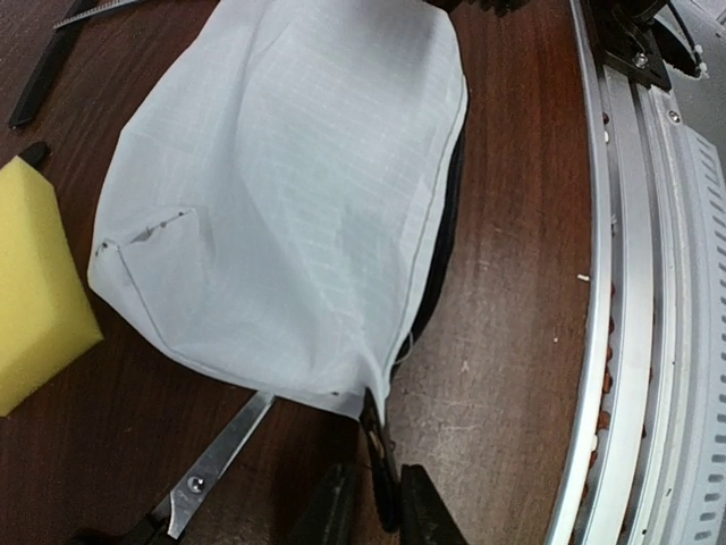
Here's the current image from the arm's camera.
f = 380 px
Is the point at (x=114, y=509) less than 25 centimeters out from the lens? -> yes
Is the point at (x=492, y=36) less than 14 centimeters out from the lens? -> no
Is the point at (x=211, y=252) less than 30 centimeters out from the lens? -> yes
